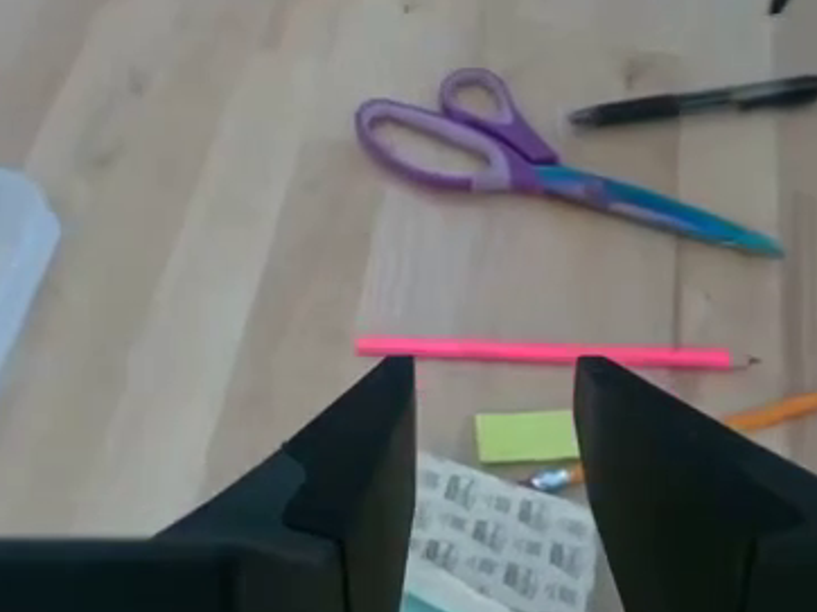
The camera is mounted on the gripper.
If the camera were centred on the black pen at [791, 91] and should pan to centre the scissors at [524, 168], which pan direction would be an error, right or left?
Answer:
right
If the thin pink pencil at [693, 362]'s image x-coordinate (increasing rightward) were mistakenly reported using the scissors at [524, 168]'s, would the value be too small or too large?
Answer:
too small
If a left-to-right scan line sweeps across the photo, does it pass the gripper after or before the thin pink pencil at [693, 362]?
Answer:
before
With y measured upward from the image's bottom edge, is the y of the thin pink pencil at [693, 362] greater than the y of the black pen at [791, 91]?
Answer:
no
